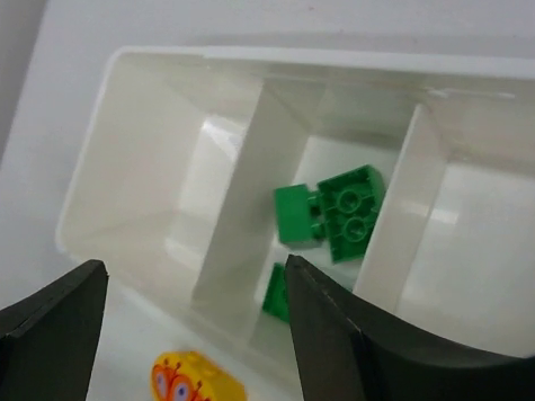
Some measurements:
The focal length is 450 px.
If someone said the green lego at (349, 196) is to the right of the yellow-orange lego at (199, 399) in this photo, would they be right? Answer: yes
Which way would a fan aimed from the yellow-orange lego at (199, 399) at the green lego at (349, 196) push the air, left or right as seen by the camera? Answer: right
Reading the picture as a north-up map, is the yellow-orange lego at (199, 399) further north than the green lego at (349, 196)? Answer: no
